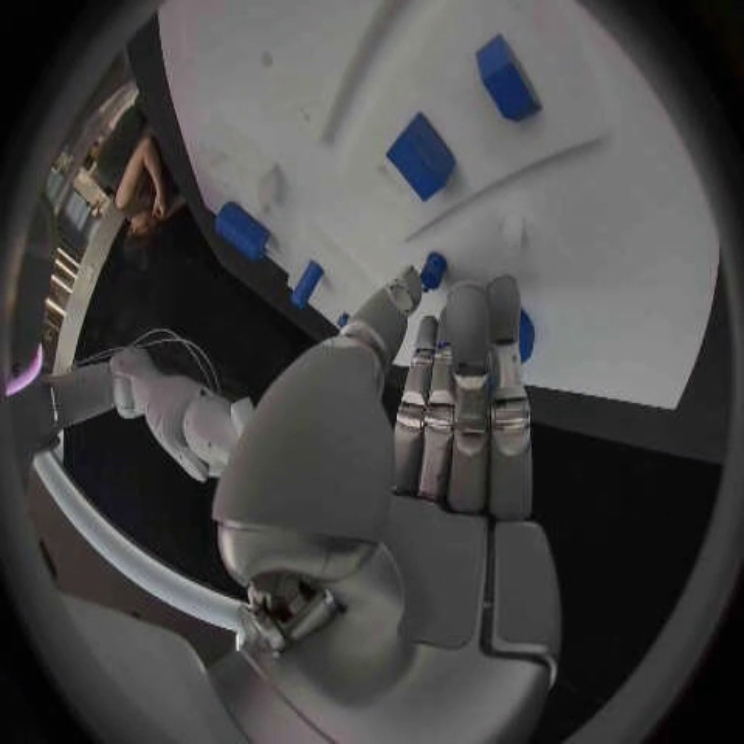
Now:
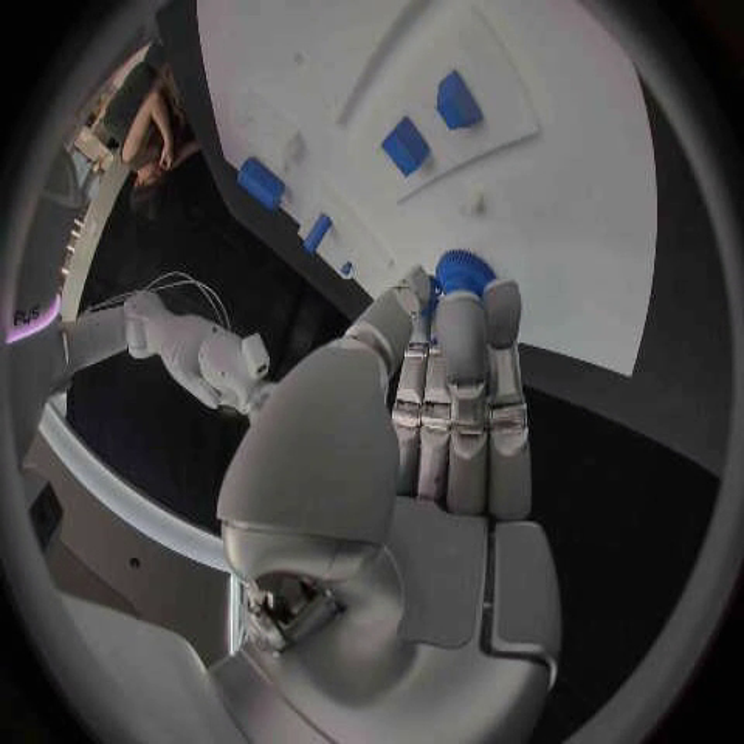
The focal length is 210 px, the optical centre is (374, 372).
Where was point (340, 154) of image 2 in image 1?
[329, 185]
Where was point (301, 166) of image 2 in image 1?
[284, 206]
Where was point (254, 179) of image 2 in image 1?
[234, 225]
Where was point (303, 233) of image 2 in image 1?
[292, 283]
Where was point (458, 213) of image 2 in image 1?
[486, 248]
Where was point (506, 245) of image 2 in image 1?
[546, 284]
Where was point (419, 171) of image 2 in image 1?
[440, 192]
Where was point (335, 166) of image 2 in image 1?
[324, 202]
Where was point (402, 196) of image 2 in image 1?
[410, 232]
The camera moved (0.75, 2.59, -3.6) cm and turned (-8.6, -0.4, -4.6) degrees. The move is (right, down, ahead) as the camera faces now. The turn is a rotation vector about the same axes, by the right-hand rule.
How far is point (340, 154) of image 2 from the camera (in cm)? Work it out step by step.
Match in image 1: (329, 185)
Lens distortion: too large to triangulate
Estimated depth ≈ 13.6 cm
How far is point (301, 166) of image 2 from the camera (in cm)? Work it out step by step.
Match in image 1: (284, 206)
Lens distortion: too large to triangulate
Estimated depth ≈ 17.2 cm
